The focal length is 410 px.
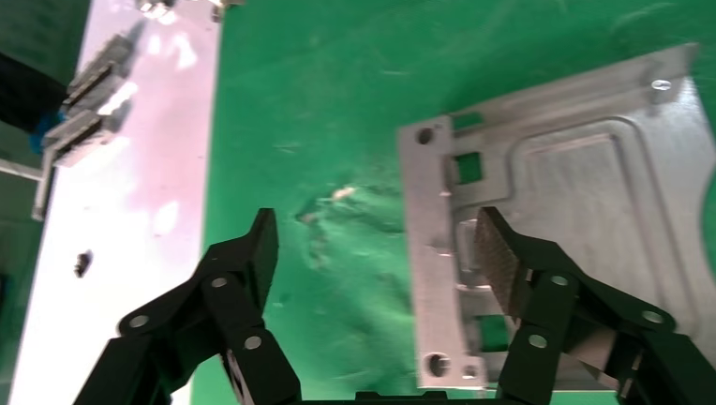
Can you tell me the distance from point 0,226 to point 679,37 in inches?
129.87

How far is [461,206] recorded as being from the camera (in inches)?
7.40

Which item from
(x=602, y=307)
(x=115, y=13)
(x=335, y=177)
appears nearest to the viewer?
(x=602, y=307)

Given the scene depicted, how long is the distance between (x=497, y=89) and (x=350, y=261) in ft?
0.36

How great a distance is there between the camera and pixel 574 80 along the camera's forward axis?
17.7cm

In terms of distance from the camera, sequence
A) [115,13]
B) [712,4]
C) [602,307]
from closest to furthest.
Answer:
1. [602,307]
2. [712,4]
3. [115,13]

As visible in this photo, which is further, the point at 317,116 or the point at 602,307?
the point at 317,116

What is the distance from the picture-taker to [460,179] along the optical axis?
0.19m

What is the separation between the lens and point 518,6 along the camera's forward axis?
0.670ft

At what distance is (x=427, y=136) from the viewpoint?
0.663 ft

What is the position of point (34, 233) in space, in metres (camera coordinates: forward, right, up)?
(2.511, -2.055, -0.200)

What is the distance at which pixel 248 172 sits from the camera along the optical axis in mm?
259

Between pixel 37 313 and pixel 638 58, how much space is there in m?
0.76

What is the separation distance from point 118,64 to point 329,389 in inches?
25.09

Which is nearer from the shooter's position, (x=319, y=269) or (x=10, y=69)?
(x=319, y=269)

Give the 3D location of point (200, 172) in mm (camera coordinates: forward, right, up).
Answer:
(478, -187, 35)

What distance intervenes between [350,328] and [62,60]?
3557 mm

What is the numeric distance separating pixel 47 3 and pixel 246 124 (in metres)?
3.50

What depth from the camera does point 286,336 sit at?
21.6 cm

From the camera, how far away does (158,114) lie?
55.4cm

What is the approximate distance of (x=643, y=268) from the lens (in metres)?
0.15

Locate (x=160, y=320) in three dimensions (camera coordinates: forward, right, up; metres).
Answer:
(0.101, -0.050, -0.030)

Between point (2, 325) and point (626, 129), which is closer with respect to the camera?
point (626, 129)
